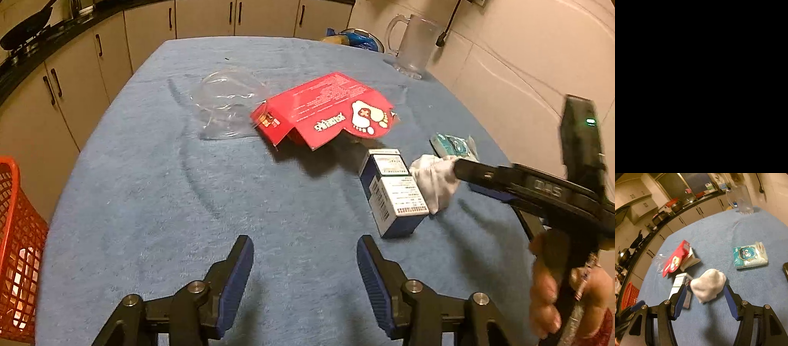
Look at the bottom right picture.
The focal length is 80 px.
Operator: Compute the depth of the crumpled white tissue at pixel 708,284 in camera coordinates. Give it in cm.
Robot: 13.3 centimetres
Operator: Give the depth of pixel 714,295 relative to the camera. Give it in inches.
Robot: 5.5 inches
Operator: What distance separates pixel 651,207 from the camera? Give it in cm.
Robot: 137.6 centimetres
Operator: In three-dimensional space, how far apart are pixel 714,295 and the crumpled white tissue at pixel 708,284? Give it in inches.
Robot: 1.1 inches
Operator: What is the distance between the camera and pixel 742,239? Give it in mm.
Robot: 217 millimetres
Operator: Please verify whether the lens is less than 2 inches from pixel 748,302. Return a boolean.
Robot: false
